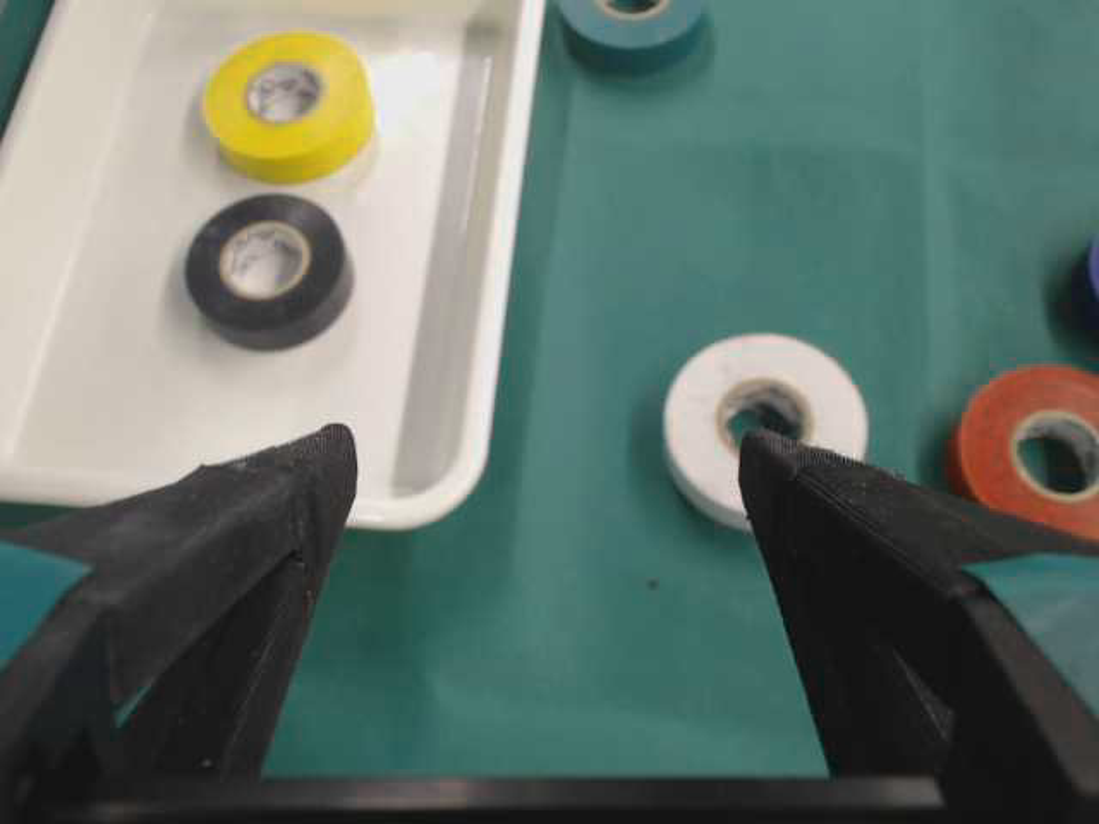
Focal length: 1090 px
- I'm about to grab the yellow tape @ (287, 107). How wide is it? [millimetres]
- Something like 73 millimetres.
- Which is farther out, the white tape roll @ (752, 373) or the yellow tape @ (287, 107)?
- The yellow tape is farther.
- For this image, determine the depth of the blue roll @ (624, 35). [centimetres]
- 51.1 centimetres or so.
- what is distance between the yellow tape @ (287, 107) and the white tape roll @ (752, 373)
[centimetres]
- Roughly 25.5 centimetres in a straight line.
